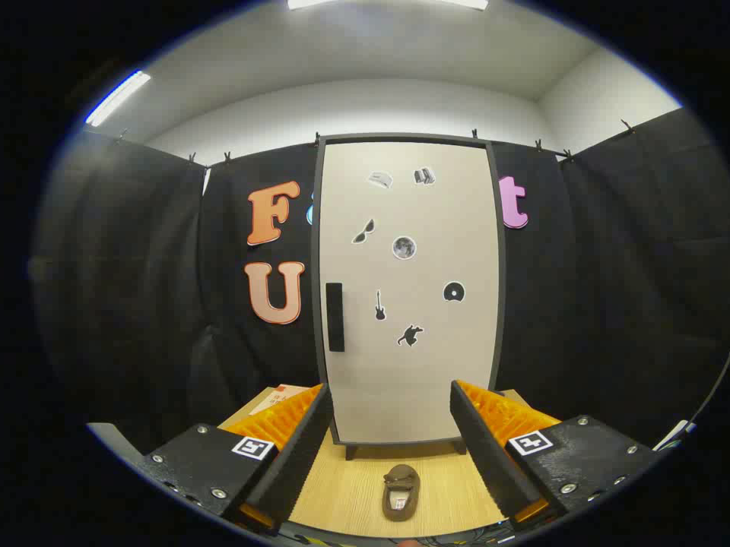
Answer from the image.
Input: does pixel [333, 130] sit further than 52 centimetres away from the lens
(yes/no)
Output: yes
Input: In this image, is pixel [306, 355] over 200 centimetres away from the camera? (yes/no)
Output: no
Input: Please determine whether pixel [242, 327] is closer to the camera than the shut shoe cabinet door seen at [408, 289]. (yes/no)
Output: no
Input: 40 centimetres — is pixel [544, 339] closer than that to the camera? (yes/no)
Output: no
Input: Find the distance between pixel [252, 228] and the camera. Report lengths in cm. Digits only.
Output: 107.4
Input: how far pixel [300, 229] from the shut shoe cabinet door seen at [408, 289]
Report lengths in cm. Digits only.
Output: 74.2
Input: What's the range from the camera to pixel [300, 229], in cm? Digits only.
Output: 104.6
Input: depth of pixel [282, 348]
Report lengths in cm. Digits only.
Output: 105.3
